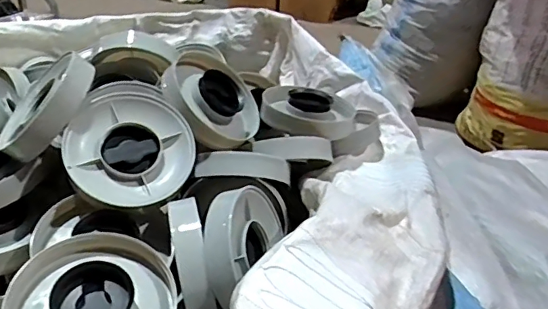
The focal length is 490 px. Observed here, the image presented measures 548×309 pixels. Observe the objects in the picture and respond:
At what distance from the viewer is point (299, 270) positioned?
490 millimetres

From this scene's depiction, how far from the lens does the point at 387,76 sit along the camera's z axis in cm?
163.8

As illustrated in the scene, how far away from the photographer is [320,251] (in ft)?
1.690

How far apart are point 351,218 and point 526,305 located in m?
0.445

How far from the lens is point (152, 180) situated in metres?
0.614

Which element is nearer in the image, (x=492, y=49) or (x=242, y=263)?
(x=242, y=263)

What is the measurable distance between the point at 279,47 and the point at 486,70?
1128mm

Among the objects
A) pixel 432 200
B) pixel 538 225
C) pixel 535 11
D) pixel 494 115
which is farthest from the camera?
pixel 494 115

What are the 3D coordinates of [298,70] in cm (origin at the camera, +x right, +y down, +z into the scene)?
(6.3, -22.1, 128.8)

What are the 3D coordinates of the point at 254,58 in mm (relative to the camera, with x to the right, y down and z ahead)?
(-59, -281, 1444)

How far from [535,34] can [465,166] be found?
3.414ft

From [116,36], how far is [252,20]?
609 mm

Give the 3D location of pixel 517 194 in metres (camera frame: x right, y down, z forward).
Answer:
(0.512, 0.085, 1.033)

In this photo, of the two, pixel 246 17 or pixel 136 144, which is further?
pixel 246 17

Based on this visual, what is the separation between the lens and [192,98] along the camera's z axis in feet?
2.334

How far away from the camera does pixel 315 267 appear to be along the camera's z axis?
0.501 meters

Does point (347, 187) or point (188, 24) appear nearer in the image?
point (347, 187)

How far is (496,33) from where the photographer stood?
2.050m

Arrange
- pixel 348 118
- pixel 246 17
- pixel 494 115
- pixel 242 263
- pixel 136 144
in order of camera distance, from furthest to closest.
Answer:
pixel 494 115, pixel 246 17, pixel 348 118, pixel 136 144, pixel 242 263

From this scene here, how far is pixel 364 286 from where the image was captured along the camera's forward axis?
508mm

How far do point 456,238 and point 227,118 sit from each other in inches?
18.29

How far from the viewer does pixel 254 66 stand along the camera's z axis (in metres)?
1.454

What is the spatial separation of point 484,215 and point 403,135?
0.218 meters
